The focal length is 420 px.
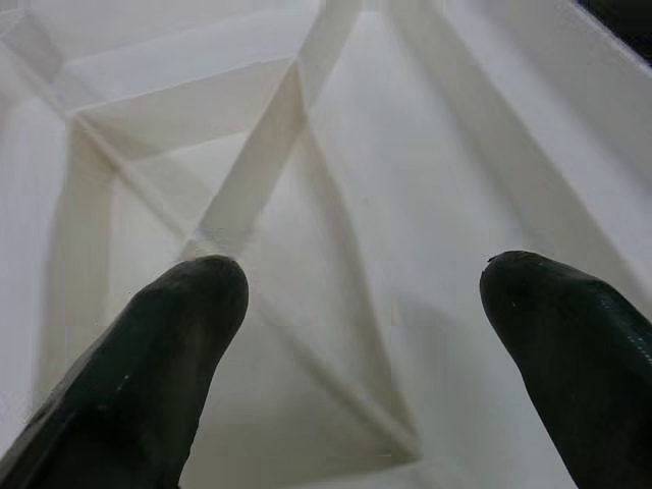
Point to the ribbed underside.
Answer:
[265,154]

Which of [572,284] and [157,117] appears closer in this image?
[572,284]

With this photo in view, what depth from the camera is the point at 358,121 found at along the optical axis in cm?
17.7

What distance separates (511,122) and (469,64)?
3.8 cm

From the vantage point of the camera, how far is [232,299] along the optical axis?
9.5 centimetres

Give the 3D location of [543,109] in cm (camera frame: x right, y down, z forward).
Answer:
(7.7, -4.8, 14.8)

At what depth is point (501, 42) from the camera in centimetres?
17.3

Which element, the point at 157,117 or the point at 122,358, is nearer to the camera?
the point at 122,358

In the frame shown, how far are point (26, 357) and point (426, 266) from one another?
0.119m

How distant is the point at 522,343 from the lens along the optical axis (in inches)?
3.45

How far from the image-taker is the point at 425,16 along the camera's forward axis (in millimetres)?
196

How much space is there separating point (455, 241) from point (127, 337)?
4.22 inches

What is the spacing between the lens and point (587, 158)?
13.5cm

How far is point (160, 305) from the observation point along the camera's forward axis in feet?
0.225

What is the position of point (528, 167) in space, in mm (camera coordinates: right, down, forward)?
(68, -26, 142)

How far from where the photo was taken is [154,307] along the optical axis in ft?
0.224

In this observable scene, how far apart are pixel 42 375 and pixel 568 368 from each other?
0.126m

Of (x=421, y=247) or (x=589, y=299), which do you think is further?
(x=421, y=247)
